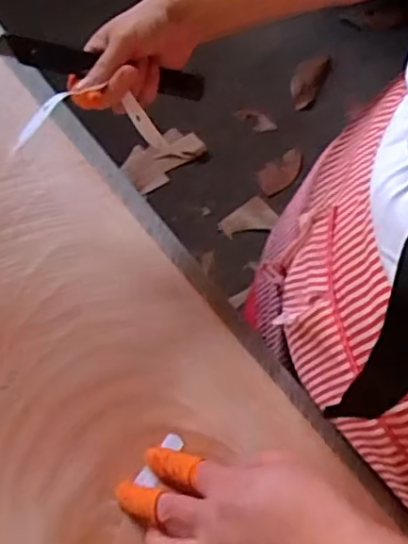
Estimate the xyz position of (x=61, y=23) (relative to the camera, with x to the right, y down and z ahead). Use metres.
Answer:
(-0.454, -0.790, 1.924)

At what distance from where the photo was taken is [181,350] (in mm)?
537

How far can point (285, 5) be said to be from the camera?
0.454m

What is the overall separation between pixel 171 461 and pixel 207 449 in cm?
4.1

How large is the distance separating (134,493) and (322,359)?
181 millimetres

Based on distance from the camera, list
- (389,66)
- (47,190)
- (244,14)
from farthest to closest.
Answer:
(389,66)
(47,190)
(244,14)

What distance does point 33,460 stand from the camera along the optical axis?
48.6 cm

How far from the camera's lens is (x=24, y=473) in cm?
48.1

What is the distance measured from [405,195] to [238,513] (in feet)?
0.738

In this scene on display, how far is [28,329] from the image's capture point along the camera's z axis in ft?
1.740

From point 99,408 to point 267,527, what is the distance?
6.30 inches

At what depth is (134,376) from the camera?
0.524m

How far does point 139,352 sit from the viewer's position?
1.757 ft

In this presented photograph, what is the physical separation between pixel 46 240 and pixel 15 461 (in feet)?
0.597

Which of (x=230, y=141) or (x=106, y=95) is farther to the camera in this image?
(x=230, y=141)

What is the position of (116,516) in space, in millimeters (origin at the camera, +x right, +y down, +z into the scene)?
(-63, 168, 480)

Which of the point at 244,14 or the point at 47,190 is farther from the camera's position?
the point at 47,190

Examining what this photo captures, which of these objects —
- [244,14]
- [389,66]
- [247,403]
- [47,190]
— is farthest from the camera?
[389,66]

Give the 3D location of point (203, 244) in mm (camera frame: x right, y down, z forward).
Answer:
(-3, -62, 1393)

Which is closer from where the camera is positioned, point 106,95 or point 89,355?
point 106,95

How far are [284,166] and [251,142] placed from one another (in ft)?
0.418

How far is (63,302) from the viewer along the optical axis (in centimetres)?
54.4

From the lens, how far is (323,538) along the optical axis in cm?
38.5
